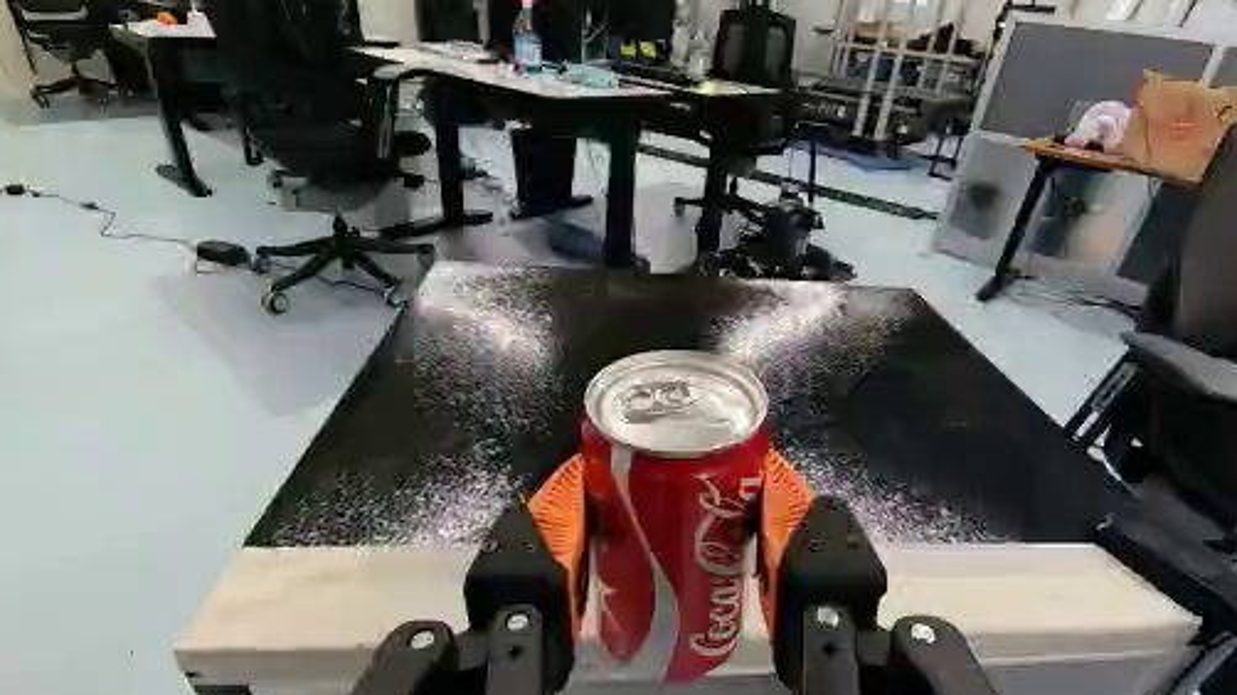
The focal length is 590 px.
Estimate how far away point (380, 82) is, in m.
1.652
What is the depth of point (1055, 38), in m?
2.697
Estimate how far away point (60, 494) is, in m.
1.256
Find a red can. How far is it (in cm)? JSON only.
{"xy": [676, 417], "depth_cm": 17.2}
